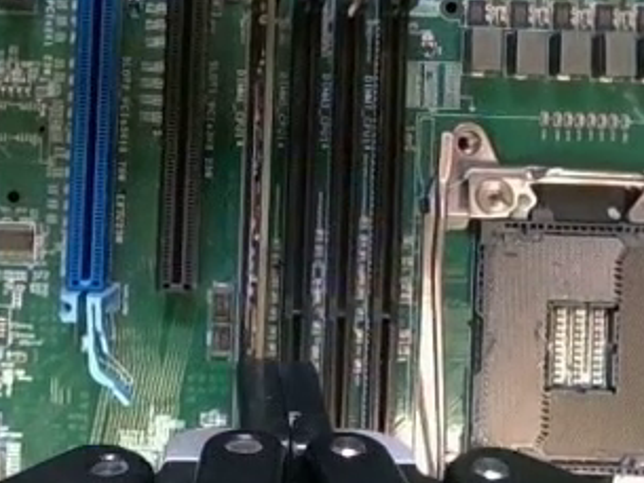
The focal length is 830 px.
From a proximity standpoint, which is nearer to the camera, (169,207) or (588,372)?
(169,207)

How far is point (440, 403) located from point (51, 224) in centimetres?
10.0

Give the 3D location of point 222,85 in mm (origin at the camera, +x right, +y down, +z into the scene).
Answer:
(-24, -37, 194)

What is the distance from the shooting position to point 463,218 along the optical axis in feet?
0.660

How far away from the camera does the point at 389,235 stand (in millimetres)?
200

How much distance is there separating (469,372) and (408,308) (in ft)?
0.068

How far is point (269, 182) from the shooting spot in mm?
196

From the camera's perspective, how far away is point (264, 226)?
196 mm

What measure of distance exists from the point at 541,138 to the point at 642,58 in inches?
1.17

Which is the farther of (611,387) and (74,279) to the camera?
(611,387)

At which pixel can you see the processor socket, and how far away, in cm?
(581,311), 20.8 cm

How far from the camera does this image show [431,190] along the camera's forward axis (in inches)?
7.90

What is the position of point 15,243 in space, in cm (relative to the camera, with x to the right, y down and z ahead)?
(-7.3, 0.1, 19.2)

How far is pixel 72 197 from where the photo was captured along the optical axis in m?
0.185

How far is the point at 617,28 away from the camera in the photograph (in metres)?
0.205

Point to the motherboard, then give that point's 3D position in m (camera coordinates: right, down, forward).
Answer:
(26, 163), at (-0.070, -0.018, 0.190)

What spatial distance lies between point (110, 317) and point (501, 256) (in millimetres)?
93

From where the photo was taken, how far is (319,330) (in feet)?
0.655
